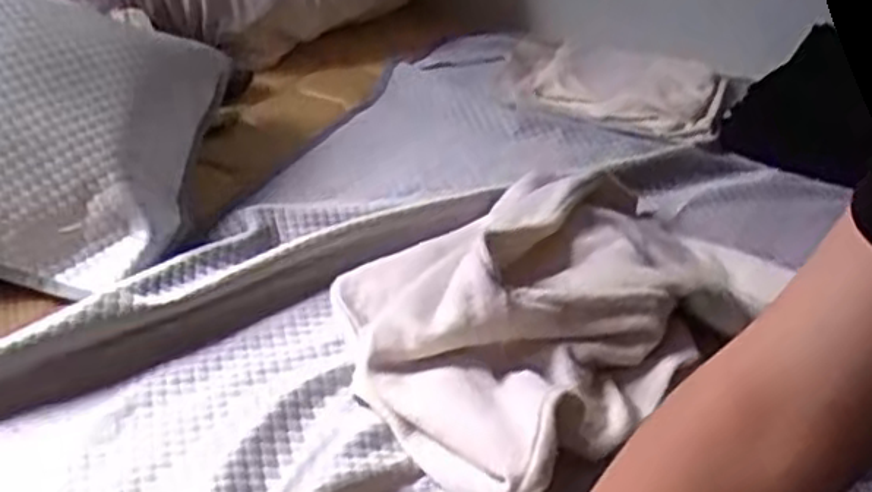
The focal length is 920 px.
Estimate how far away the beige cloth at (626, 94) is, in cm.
138.3
